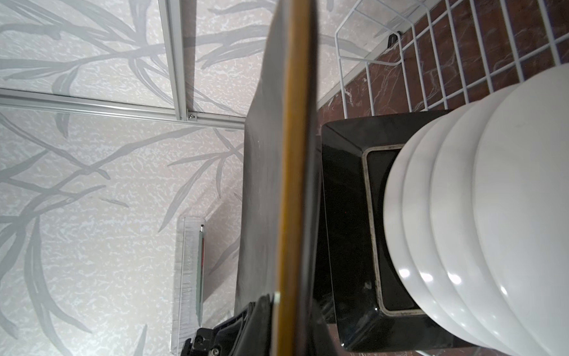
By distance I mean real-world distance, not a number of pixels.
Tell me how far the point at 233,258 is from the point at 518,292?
0.69 metres

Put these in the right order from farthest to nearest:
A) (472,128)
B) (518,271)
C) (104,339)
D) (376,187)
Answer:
(104,339), (376,187), (472,128), (518,271)

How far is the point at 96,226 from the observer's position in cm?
59.3

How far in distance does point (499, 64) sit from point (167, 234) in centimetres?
78.3

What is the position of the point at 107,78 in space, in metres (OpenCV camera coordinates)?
(-0.430, -0.227, 0.532)

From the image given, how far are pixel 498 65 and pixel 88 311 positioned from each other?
37.10 inches

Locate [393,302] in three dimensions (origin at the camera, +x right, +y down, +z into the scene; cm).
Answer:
(9.7, 10.3, 19.2)

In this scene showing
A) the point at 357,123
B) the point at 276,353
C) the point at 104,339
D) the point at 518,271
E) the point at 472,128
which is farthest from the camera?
the point at 104,339

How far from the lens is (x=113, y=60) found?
0.48m

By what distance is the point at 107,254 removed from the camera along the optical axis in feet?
1.94

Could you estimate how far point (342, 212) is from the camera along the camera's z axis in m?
0.21

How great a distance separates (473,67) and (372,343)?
1.126ft

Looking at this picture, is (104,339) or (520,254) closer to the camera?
(520,254)

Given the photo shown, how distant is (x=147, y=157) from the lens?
0.66 metres

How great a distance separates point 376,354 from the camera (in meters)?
0.44

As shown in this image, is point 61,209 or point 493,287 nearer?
point 493,287

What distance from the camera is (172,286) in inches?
25.18

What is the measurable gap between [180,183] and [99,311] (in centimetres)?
37.0

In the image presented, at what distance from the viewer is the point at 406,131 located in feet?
0.72

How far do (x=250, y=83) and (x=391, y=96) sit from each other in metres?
0.35

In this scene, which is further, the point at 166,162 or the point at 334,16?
the point at 166,162

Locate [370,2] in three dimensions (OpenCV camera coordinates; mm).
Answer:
(149, -285, 382)

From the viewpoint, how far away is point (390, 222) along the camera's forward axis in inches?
7.49
